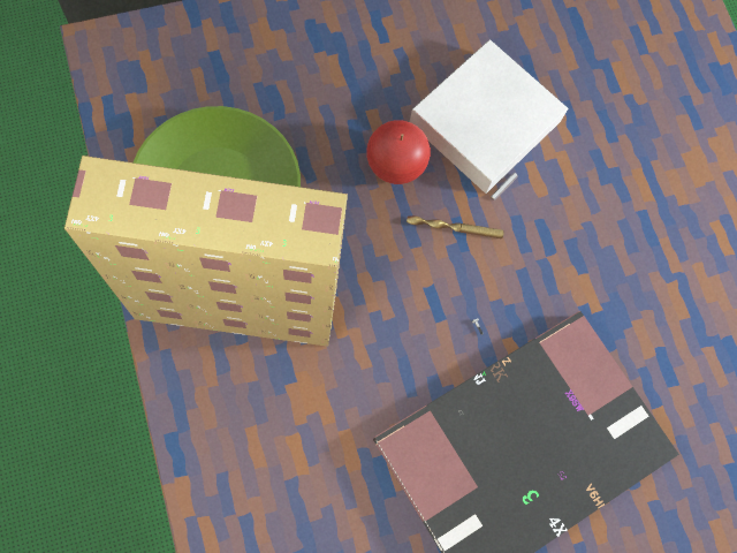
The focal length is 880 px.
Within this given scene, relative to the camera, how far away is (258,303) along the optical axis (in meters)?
0.75

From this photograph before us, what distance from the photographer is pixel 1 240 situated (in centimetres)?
179.3

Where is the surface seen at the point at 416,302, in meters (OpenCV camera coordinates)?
(0.049, 0.027, 0.900)

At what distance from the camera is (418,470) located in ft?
2.72

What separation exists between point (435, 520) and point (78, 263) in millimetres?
1199

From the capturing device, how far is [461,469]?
83.1 cm

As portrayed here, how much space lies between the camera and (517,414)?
85.0 centimetres

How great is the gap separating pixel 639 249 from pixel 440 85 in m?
0.27

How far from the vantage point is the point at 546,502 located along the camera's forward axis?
2.715 ft

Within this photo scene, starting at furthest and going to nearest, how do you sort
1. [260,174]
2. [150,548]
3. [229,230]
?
[150,548] → [260,174] → [229,230]

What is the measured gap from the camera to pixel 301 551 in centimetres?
82.3

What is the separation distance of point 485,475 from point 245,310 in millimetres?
275

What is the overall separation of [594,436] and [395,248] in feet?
0.90

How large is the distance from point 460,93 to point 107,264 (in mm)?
429

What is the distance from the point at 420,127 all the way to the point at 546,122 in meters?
0.13

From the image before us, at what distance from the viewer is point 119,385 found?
5.655 feet

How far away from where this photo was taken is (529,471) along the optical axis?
2.739 feet

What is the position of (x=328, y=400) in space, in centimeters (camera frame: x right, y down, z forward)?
(-3.9, 12.2, 86.5)

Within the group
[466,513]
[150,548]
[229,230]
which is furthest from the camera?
[150,548]

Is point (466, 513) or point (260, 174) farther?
point (260, 174)

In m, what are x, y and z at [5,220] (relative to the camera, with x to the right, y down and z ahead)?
(-0.747, -0.115, 1.805)

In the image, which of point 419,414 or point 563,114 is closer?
point 419,414
